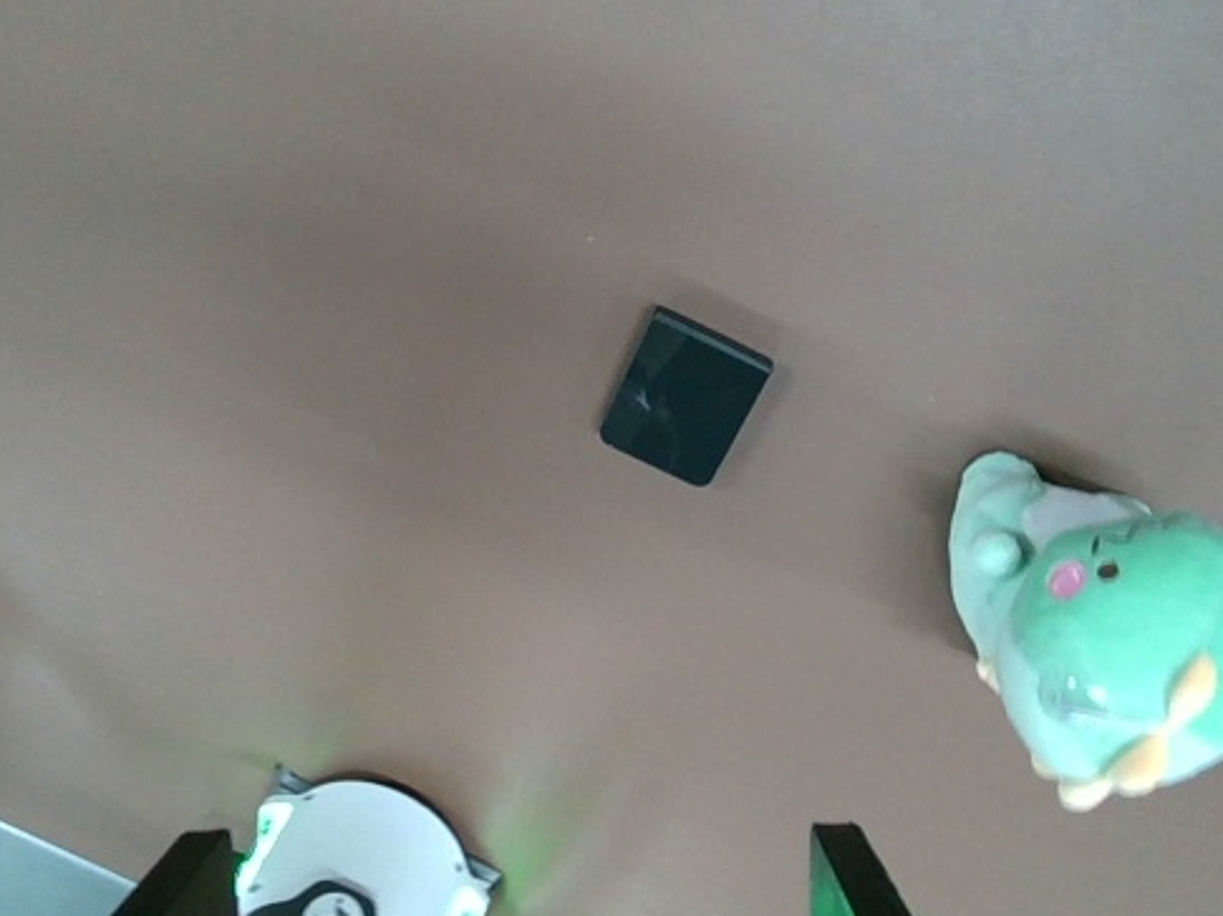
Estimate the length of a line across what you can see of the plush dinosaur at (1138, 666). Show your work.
Real span ≈ 13.9 cm
Opposite edges: (1079, 491), (1176, 780)
Apparent span = √((1176 - 1079)² + (780 - 491)²) = 305 px
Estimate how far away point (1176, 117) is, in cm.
45.0
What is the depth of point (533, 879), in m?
0.737
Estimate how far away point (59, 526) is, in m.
0.687
